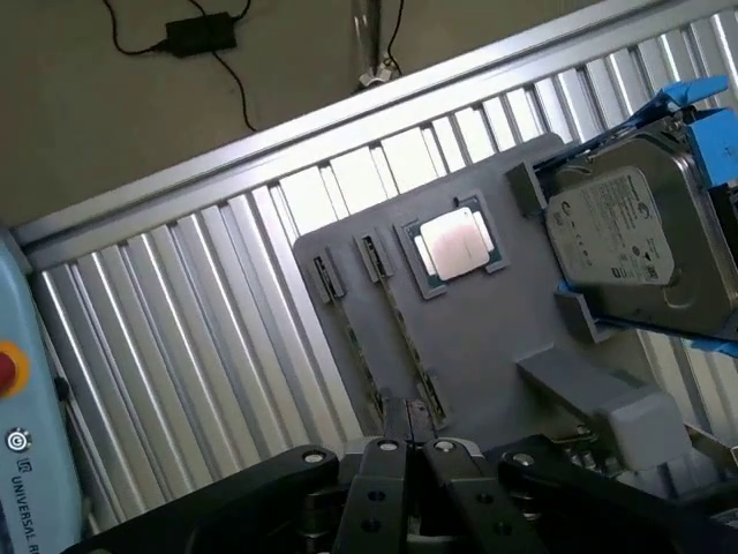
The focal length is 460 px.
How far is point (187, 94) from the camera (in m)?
1.189
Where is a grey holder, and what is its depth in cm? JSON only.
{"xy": [495, 346], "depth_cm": 32.5}
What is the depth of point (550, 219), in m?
0.303
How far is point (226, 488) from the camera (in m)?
0.089
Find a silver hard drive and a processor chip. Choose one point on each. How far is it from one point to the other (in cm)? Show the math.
Silver hard drive: at (627, 230), depth ≈ 22.6 cm
Processor chip: at (452, 245), depth ≈ 30.9 cm
Offset across the image ≈ 7.3 cm
Depth offset = 30.9 − 22.6 = 8.3 cm
Straight-line distance = √(offset across the image² + depth offset²) = √(7.3² + 8.3²) = 11.1 cm
